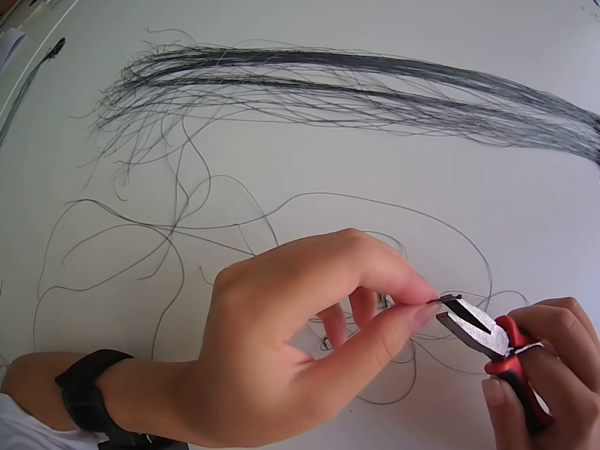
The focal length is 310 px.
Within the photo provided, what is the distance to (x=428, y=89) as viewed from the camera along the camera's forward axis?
208mm

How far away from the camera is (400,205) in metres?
0.19

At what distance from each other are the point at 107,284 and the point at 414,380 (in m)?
0.22

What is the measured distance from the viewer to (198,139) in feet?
0.71

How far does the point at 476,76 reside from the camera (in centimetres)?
20.8

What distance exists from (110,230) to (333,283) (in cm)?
19.9

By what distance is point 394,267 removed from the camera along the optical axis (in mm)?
94

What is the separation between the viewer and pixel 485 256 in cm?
17.4

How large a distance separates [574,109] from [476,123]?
13.5 cm

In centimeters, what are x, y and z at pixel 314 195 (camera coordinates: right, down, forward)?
(0.9, -1.9, 19.7)

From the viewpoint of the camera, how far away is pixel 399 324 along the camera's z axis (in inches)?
3.94

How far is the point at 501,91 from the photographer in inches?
7.99

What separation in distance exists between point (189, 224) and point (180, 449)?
15.4 cm

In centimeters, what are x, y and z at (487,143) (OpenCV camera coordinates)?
(13.9, -6.3, 19.2)

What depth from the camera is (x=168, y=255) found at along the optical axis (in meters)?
0.20

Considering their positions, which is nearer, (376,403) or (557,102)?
(376,403)

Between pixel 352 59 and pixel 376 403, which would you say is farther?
pixel 352 59

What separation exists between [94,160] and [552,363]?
13.75 inches

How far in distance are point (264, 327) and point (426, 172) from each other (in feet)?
0.52

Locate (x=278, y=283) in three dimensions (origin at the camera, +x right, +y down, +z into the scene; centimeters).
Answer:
(-0.6, 1.7, 8.8)

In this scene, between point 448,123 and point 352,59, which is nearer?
point 448,123
